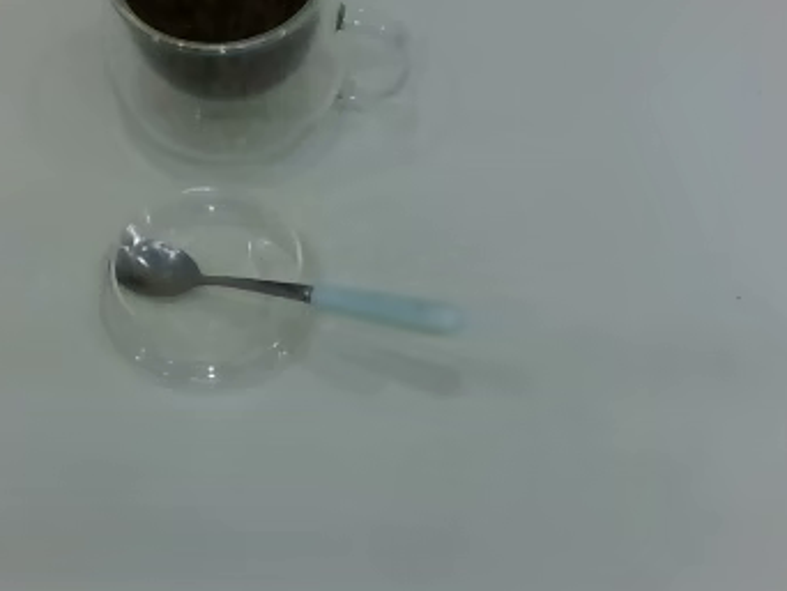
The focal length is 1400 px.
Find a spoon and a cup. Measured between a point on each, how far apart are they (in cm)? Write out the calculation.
Spoon: pixel (153, 270), depth: about 54.9 cm
Cup: pixel (215, 100), depth: about 56.2 cm
Offset across the image: about 7.3 cm
Depth offset = 56.2 - 54.9 = 1.3 cm
Total distance = sqrt(offset across the image^2 + depth offset^2) = sqrt(7.3^2 + 1.3^2) = 7.4 cm
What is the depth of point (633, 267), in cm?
55.4
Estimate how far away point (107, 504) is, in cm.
50.5
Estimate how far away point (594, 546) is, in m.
0.498
